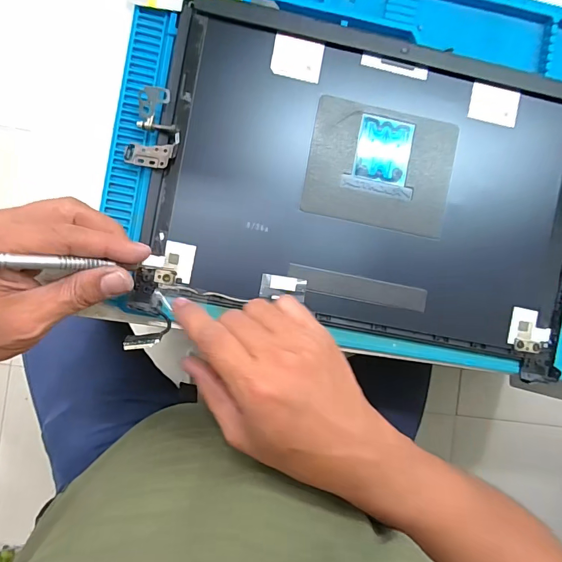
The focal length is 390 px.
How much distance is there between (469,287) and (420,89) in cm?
17.2

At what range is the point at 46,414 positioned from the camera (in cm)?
47.4

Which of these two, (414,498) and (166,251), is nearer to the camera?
(414,498)

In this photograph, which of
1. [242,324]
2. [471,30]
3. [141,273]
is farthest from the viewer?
[471,30]

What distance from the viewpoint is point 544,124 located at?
0.372 m

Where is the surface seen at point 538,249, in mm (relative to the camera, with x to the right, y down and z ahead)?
(222, -25, 369)

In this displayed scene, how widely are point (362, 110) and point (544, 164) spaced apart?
0.556 ft

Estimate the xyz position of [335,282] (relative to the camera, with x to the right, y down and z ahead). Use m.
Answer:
(0.042, 0.002, 0.325)

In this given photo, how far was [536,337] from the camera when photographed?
0.364m

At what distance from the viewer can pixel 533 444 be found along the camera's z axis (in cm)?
113.7

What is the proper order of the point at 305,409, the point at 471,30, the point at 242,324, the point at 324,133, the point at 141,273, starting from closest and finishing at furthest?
the point at 305,409, the point at 242,324, the point at 141,273, the point at 324,133, the point at 471,30

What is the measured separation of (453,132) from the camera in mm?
356

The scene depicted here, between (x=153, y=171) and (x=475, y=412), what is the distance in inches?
45.70

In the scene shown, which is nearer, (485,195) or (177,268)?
(177,268)

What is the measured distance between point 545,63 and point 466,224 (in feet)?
0.542

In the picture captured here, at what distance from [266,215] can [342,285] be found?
0.274 ft

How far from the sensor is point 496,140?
364 millimetres

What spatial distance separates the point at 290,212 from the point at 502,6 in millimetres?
266

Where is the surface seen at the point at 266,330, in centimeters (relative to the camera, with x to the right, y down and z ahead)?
(-1.0, 3.2, 25.3)

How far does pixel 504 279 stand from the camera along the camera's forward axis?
35.9cm

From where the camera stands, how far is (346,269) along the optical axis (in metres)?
0.338

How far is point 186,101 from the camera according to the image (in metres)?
0.315

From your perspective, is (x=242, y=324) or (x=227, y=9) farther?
(x=227, y=9)
